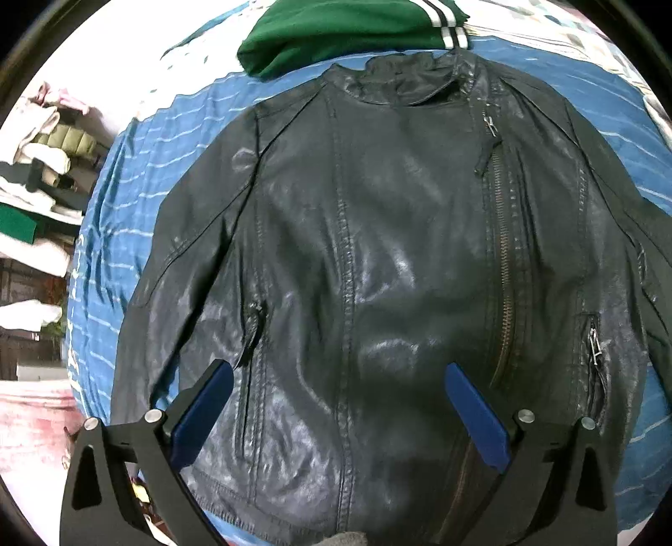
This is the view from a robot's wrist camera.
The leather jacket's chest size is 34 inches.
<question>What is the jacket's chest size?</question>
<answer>34 inches</answer>
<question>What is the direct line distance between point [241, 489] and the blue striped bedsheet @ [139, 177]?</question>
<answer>54.8 cm.</answer>
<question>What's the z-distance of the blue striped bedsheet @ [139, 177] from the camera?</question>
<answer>37.1 cm.</answer>
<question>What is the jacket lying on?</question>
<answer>A bed with a blue sheet</answer>
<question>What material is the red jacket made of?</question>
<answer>Black</answer>
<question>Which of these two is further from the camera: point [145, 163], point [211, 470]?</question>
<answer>Point [145, 163].</answer>
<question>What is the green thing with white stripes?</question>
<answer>A folded piece of fabric or clothing</answer>
